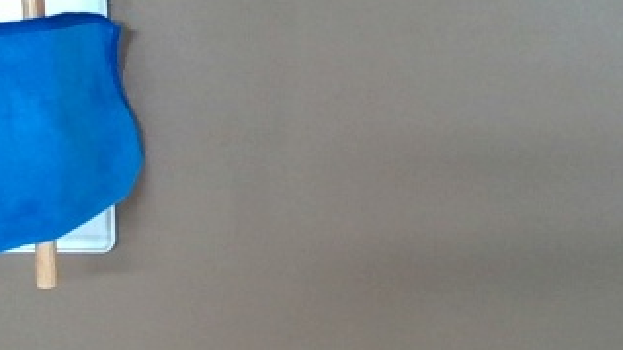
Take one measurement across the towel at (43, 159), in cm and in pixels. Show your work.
Actual size ≈ 15.2 cm
Opposite edges: (24, 20), (54, 239)
Size in the image = √((54 − 24)² + (239 − 20)²) = 221 px
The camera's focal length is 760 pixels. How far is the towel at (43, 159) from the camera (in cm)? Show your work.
Depth = focal length × actual size ÷ size in the image = 760 × 15.2 ÷ 221 = 52.3 cm
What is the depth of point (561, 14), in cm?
60.4
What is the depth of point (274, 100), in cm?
62.1
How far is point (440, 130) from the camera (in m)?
0.621
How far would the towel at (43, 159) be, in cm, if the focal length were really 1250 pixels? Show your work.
Depth = focal length × actual size ÷ size in the image = 1250 × 15.2 ÷ 221 = 86.0 cm
